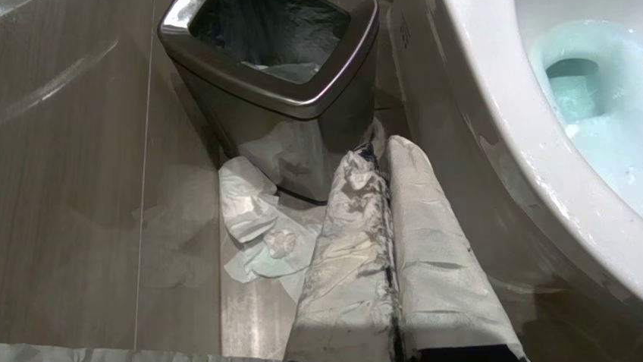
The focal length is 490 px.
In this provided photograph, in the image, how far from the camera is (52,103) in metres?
0.355

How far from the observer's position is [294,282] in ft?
2.345

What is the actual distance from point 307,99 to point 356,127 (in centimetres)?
16.1

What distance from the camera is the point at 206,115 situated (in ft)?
2.187

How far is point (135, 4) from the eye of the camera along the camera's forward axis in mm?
542

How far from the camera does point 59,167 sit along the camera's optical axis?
0.352m

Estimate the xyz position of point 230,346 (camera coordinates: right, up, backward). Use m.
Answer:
(-0.125, -0.230, -0.693)

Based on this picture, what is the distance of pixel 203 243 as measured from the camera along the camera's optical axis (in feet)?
2.224

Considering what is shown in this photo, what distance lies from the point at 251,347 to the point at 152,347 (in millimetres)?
243

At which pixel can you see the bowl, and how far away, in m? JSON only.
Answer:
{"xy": [493, 96], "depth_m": 0.368}

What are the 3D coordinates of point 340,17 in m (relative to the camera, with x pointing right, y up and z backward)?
(0.024, 0.197, -0.593)

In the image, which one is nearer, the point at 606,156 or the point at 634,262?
the point at 634,262

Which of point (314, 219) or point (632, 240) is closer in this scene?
point (632, 240)

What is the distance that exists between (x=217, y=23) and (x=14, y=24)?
332mm

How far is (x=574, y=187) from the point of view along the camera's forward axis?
335 mm

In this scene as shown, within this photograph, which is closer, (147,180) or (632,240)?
(632,240)

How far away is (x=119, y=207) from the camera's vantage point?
0.436 meters

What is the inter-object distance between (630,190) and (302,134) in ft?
1.168
